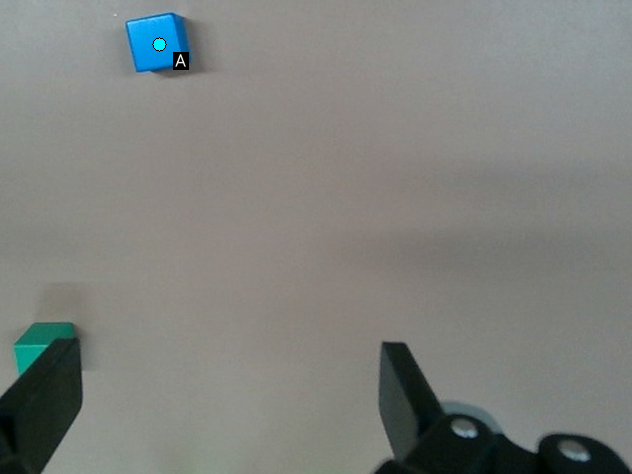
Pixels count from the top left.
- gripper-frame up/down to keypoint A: Up 0.142 m.
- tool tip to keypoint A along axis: 0.347 m.
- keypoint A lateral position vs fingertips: Left 0.092 m.
